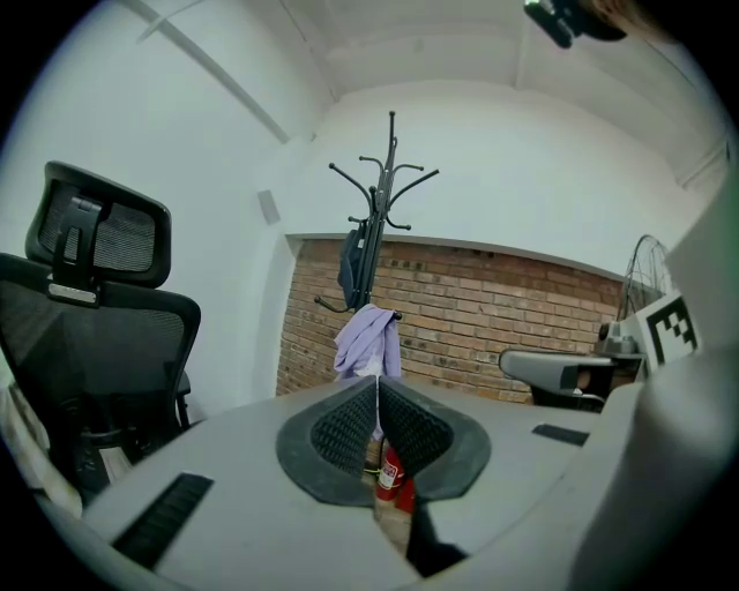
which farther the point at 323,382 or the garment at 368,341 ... The point at 323,382
